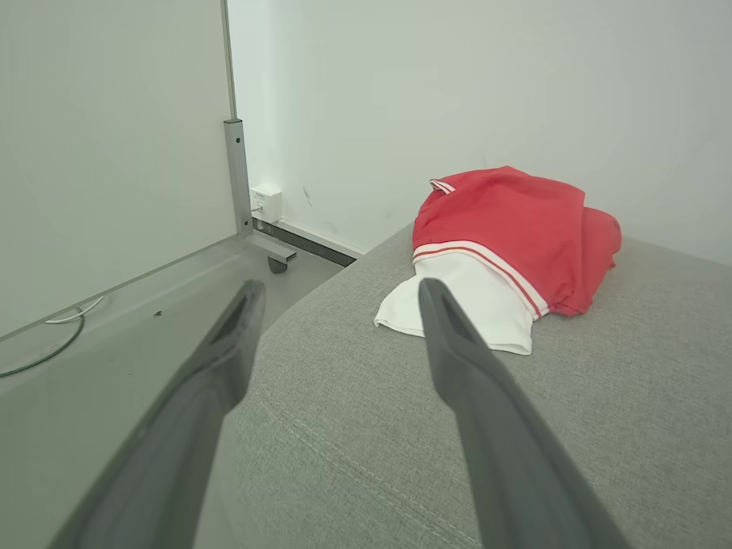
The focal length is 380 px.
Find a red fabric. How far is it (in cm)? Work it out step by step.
Position in the image: (514, 211)
Edges: (434, 190), (608, 269)
Apparent span = sqrt((608 - 434)**2 + (269 - 190)**2) = 191 px
Real span ~ 20.9 cm
Depth = focal length * real span / apparent span = 380 * 20.9 / 191 = 41.6 cm
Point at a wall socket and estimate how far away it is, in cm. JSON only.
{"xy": [264, 194], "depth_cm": 109.6}
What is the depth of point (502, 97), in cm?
67.1
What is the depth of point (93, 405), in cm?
68.9
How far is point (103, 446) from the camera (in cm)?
61.8
